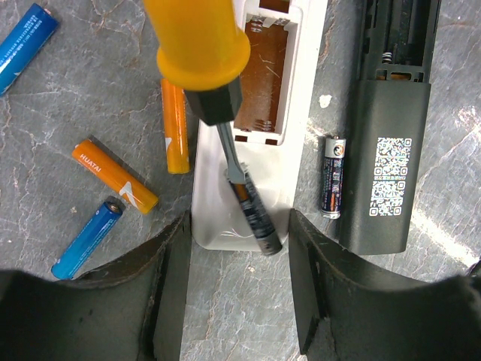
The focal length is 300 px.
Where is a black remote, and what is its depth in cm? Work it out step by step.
Pixel: (391, 150)
Endpoints: (352, 120), (423, 130)
Apparent span = √((423 − 352)² + (130 − 120)²) = 72 px
True span ≈ 3.7 cm
Distance from the camera = focal length × true span ÷ apparent span = 300 × 3.7 ÷ 72 = 15.4 cm
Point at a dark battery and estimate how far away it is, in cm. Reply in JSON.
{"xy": [257, 218], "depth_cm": 13.4}
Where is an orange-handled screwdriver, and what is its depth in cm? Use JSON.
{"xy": [199, 45], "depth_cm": 5.2}
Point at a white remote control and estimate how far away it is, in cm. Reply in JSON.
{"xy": [259, 113], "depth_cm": 13.5}
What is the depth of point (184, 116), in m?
0.135
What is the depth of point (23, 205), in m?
0.139
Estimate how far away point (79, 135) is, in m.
0.136
